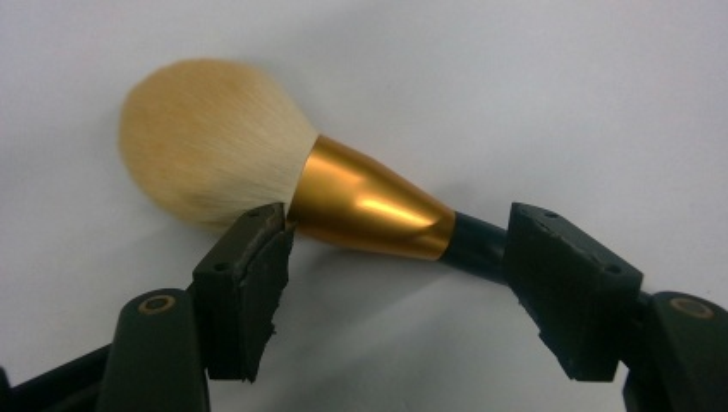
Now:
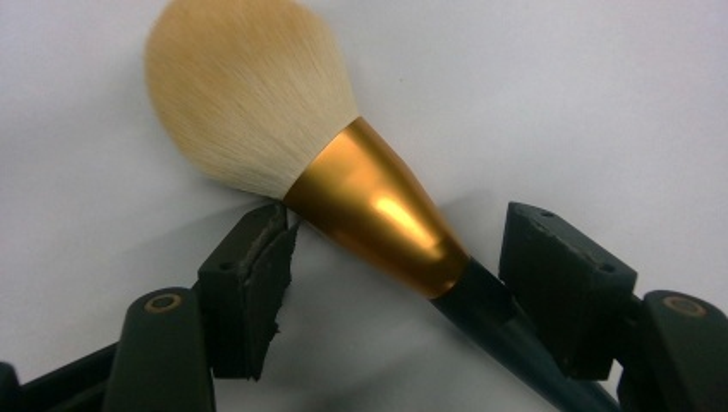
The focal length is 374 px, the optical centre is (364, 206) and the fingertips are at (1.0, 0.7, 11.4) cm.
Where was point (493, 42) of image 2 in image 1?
[467, 53]
